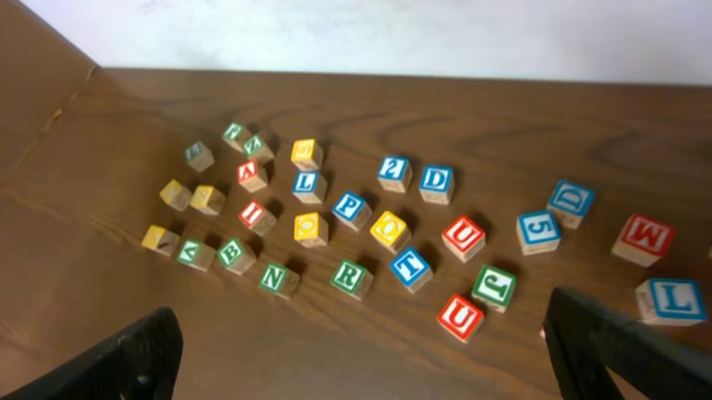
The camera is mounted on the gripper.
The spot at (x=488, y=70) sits 45.3 cm from the camera.
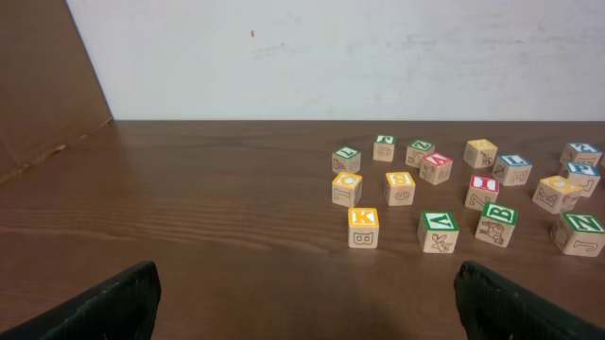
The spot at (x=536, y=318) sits 6.1 cm from the camera.
